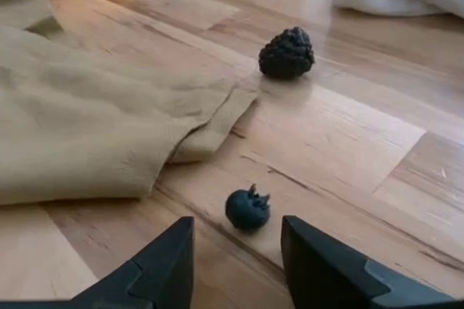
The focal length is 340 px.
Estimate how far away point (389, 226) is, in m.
0.114
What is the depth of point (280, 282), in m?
0.106
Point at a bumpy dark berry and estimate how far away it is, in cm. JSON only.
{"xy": [285, 54], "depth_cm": 16.3}
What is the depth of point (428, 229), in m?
0.112
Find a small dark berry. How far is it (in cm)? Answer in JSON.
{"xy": [247, 206], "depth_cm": 11.2}
